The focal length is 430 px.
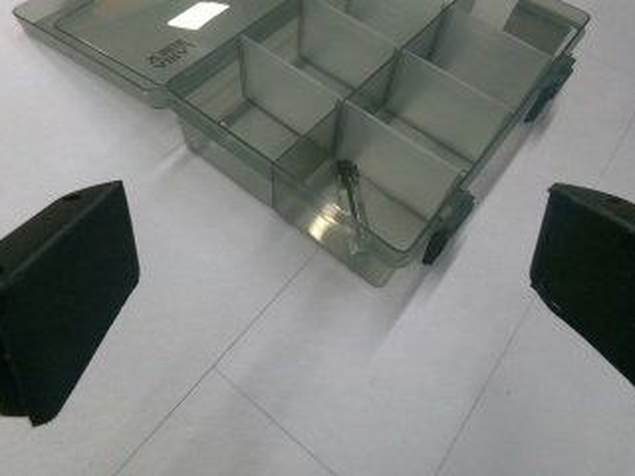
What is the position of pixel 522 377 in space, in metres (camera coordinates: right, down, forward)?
(0.087, 0.060, 0.185)

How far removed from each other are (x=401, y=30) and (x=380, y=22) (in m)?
0.014

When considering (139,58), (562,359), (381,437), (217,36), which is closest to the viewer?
(381,437)

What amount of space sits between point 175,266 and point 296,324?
0.061 m

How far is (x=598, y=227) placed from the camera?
0.078m

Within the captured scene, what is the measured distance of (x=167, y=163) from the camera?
22.2 centimetres

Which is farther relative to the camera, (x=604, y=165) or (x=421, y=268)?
(x=604, y=165)

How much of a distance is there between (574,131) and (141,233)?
0.250 meters

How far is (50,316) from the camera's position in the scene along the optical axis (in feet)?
0.217

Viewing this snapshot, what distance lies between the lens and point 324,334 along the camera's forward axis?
7.33 inches

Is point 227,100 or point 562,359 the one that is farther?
point 227,100

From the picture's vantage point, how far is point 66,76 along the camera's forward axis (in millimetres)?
245

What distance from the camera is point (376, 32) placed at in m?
0.220

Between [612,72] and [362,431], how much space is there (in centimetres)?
28.2

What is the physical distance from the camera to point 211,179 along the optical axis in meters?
0.220

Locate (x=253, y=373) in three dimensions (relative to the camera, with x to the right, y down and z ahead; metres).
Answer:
(-0.027, 0.056, 0.176)

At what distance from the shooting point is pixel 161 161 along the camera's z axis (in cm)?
22.2

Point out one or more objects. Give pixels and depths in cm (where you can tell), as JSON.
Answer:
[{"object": "small metal screw", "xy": [352, 193], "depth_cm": 21.6}, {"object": "box", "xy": [381, 110]}]
